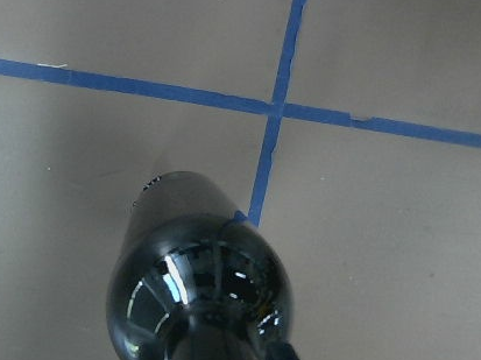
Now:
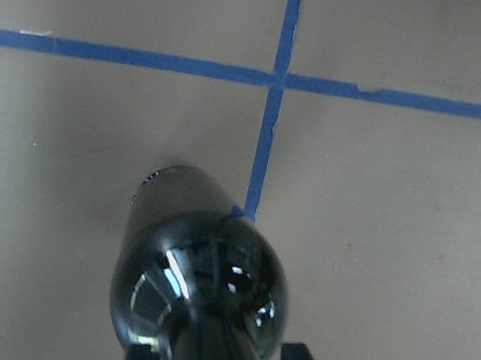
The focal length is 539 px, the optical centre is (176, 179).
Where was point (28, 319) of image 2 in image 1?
[39, 335]
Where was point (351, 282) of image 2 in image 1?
[346, 299]
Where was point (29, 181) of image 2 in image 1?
[43, 203]
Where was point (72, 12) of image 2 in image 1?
[86, 46]
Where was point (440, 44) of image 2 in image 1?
[427, 76]
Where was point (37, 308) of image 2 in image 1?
[48, 324]
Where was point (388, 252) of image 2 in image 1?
[381, 270]
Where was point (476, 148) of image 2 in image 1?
[462, 172]
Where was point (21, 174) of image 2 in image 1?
[36, 196]
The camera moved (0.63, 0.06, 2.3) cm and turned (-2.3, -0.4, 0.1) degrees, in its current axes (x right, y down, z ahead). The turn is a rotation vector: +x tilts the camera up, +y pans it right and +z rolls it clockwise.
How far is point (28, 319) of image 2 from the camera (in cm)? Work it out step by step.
Match in image 1: (39, 335)
Lens distortion: small
Without the rotation = (39, 335) rotated by (2.3, 0.4, -0.1) degrees = (45, 312)
Disparity in x = 45 - 28 = 17 px
Pixels from centre = 45 - 176 = -131 px
Depth = (focal length * move right - pixels from centre * move ahead) / disparity = (539 * 0.63 - (-131) * 2.3) / 17 = (339.57 - (-301.3)) / 17 = 640.87 / 17 = 37.7 cm
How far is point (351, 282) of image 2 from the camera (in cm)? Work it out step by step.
Match in image 1: (346, 299)
Lens distortion: small
Without the rotation = (346, 299) rotated by (2.3, 0.4, -0.1) degrees = (349, 276)
Disparity in y = 276 - 282 = -6 px, too small to triangulate
Depth ~ 40.0 cm
